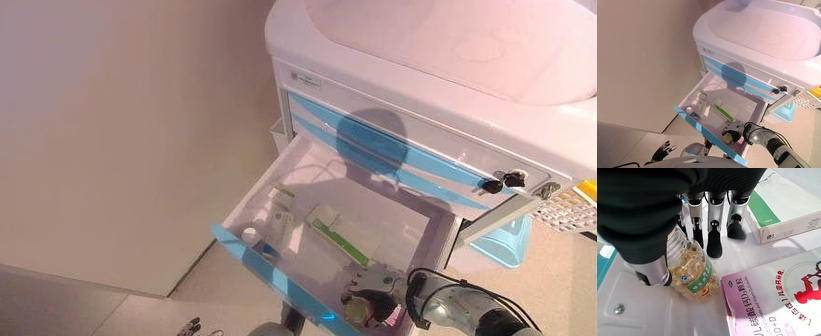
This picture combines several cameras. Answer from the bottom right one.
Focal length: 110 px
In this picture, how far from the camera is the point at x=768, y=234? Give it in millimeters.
153
